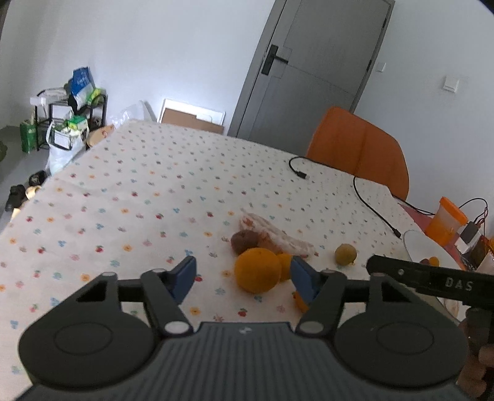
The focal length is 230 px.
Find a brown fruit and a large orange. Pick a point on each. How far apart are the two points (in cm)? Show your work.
Brown fruit: pixel (244, 241), depth ≈ 21.2 cm
Large orange: pixel (257, 270), depth ≈ 17.3 cm
Offset in the image plane ≈ 2.0 cm
Depth offset = 21.2 - 17.3 = 3.9 cm
Total distance = sqrt(offset in the image plane^2 + depth offset^2) = sqrt(2.0^2 + 3.9^2) = 4.4 cm
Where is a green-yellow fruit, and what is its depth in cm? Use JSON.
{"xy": [345, 254], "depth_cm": 24.5}
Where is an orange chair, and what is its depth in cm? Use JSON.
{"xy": [358, 151], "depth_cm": 74.8}
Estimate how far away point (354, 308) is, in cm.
19.6
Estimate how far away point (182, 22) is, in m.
1.151
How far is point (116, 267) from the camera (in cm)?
15.8
